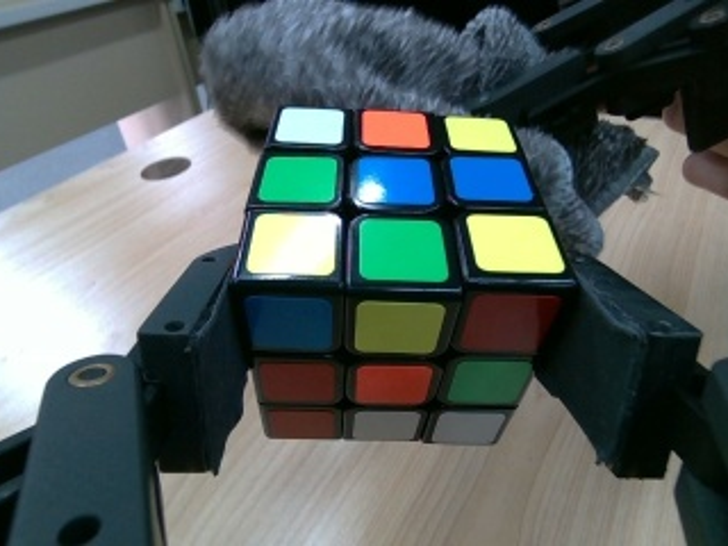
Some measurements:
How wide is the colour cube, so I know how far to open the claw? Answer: About 5.7 centimeters, judging by the image.
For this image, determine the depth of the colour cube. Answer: I'd say 8.2 centimeters.
